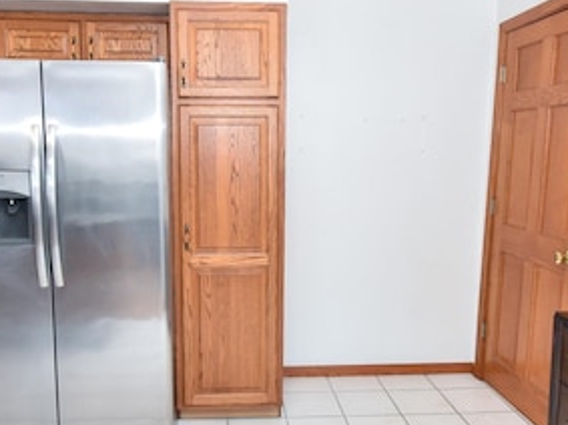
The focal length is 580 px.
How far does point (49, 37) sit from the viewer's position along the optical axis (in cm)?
286

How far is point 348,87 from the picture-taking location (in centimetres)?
338

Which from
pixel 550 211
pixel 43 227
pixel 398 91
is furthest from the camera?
pixel 398 91

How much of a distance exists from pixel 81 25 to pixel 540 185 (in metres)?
2.42

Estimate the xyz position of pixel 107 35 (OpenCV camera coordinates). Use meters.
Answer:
(-0.89, -0.89, 2.90)

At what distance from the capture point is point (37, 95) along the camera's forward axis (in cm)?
240

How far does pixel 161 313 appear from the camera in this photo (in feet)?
8.50

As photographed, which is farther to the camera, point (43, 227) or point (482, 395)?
point (482, 395)

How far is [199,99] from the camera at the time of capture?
8.96ft

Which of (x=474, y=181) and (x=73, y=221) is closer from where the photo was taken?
(x=73, y=221)

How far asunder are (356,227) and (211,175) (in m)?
1.07

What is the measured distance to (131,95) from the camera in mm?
2460

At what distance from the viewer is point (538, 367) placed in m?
2.95

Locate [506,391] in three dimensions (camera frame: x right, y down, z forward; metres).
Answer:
(1.24, 1.01, 3.23)

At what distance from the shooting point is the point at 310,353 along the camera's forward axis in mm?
3529

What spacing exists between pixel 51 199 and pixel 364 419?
1887 mm

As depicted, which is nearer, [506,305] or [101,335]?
[101,335]

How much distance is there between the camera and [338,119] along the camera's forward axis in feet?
11.1

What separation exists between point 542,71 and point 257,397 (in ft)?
7.11

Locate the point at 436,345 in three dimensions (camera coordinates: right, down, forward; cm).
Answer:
(94, 84, 360)

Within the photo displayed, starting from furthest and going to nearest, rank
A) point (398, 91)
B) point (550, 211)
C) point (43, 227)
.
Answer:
point (398, 91)
point (550, 211)
point (43, 227)

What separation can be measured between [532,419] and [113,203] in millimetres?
2331

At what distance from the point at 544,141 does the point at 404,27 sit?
1.04 m
